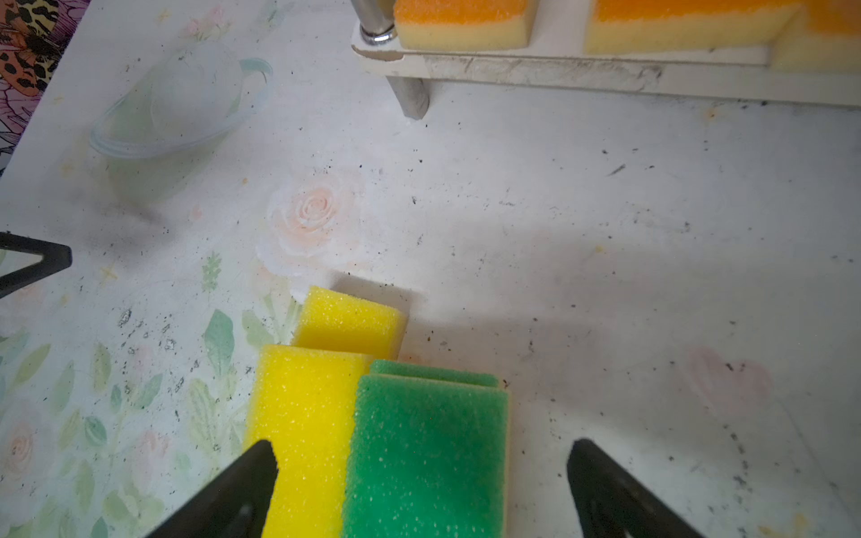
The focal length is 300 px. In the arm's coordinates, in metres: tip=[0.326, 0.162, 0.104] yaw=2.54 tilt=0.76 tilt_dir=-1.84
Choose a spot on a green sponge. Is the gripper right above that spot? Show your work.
Green sponge: at (428, 445)
Spot straight below the gripper: (448, 431)
Error right in the picture ≈ -0.010 m
Error up in the picture ≈ -0.005 m
Picture right, in the arm's axes = (cos(yaw), sin(yaw)) = (cos(2.54), sin(2.54)) = (-0.824, 0.566)
Picture up, in the arm's axes = (-sin(yaw), cos(yaw)) = (-0.566, -0.824)
Move = error right × picture right + error up × picture up = -0.010 × (-0.824, 0.566) + (-0.005) × (-0.566, -0.824) = (0.011, -0.002) m
New position = tip + move = (0.326, 0.162) + (0.011, -0.002) = (0.337, 0.160) m
Length of the move = √(0.011² + (-0.002)²) = 0.011 m
Lined up (within 0.02 m)? 0.011 < 0.02, so yes
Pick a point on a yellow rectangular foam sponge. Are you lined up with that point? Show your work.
Yellow rectangular foam sponge: at (437, 25)
Spot straight below the gripper: (448, 431)
Error right in the picture ≈ 0.001 m
Error up in the picture ≈ 0.178 m
Picture right, in the arm's axes = (cos(yaw), sin(yaw)) = (cos(2.54), sin(2.54)) = (-0.824, 0.566)
Picture up, in the arm's axes = (-sin(yaw), cos(yaw)) = (-0.566, -0.824)
Move = error right × picture right + error up × picture up = 0.001 × (-0.824, 0.566) + 0.178 × (-0.566, -0.824) = (-0.102, -0.146) m
New position = tip + move = (0.326, 0.162) + (-0.102, -0.146) = (0.224, 0.016) m
Length of the move = √((-0.102)² + (-0.146)²) = 0.178 m
Lined up (within 0.02 m)? 0.178 ≥ 0.02, so no
